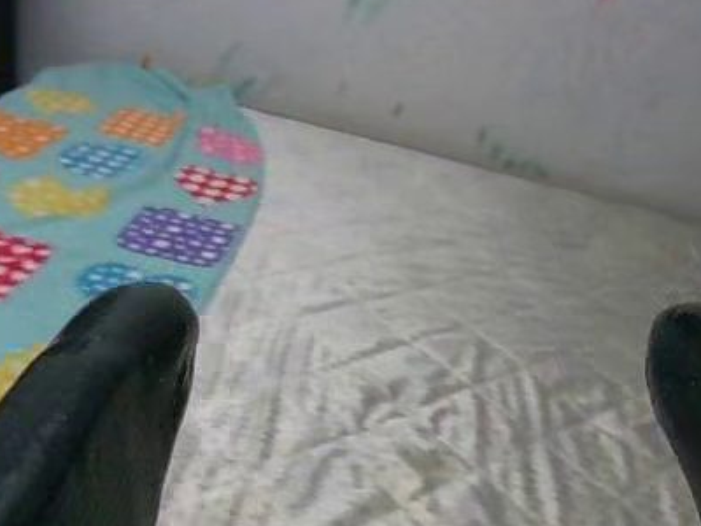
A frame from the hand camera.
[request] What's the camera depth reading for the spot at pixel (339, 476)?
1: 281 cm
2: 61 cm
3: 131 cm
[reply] 2: 61 cm
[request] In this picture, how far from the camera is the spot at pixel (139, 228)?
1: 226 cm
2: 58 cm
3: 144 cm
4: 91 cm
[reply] 4: 91 cm
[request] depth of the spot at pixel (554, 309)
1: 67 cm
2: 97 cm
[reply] 2: 97 cm
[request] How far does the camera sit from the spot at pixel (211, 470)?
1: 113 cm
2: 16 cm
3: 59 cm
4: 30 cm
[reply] 3: 59 cm
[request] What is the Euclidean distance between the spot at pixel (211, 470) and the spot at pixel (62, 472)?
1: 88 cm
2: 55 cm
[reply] 2: 55 cm
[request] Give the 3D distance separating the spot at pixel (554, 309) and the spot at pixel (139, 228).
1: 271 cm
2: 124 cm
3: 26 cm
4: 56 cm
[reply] 4: 56 cm
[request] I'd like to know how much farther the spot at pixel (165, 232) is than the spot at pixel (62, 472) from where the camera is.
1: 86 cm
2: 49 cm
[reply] 1: 86 cm
